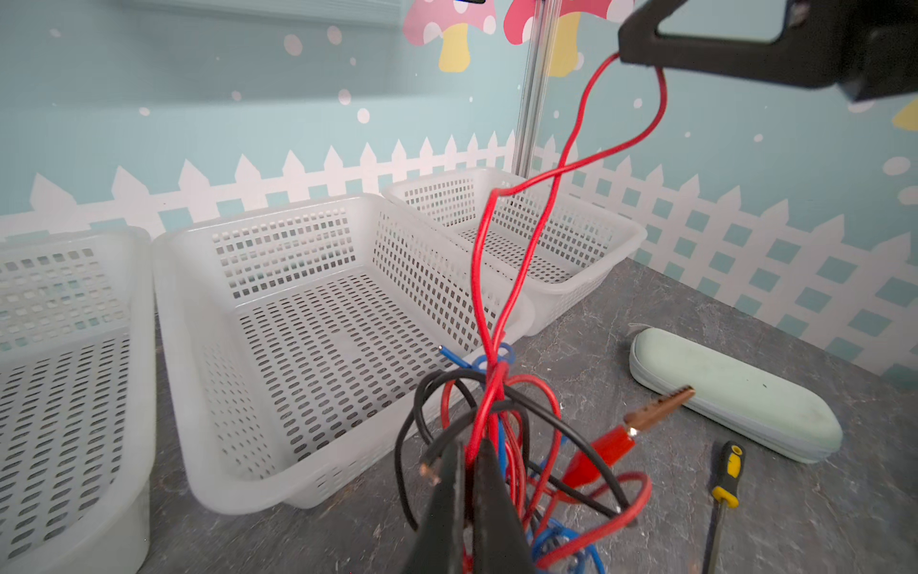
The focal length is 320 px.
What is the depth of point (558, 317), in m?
0.458
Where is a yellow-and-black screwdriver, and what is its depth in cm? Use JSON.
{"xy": [731, 465], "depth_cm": 29.0}
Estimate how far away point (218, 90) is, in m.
0.390
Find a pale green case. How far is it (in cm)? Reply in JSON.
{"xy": [747, 399], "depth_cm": 31.7}
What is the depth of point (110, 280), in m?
0.353
